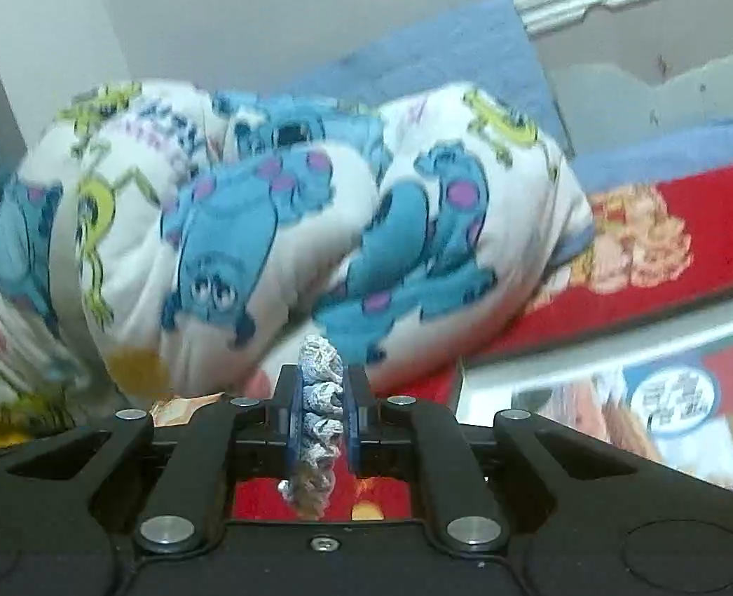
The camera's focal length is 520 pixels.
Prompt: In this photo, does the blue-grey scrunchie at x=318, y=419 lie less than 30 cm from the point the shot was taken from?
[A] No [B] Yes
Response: [B]

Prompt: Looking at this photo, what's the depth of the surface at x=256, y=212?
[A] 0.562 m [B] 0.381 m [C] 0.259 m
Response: [A]

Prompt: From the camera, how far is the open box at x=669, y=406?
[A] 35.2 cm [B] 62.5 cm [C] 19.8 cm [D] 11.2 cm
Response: [A]

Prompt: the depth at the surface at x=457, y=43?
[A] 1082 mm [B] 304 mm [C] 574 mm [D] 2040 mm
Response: [A]

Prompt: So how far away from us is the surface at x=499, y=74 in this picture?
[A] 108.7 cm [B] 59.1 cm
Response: [A]

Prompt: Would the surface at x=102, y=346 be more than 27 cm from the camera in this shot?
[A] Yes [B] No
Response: [A]

